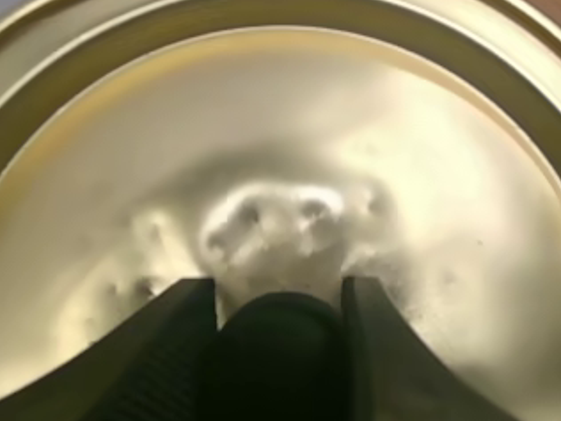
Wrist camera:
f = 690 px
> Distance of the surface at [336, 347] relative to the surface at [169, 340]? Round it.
0.03 m.
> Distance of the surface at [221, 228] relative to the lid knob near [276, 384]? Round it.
0.04 m.
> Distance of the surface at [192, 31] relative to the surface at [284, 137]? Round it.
0.03 m.
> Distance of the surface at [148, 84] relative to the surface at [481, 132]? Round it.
0.07 m.
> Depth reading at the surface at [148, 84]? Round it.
0.15 m.
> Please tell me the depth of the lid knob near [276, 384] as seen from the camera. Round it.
0.12 m.
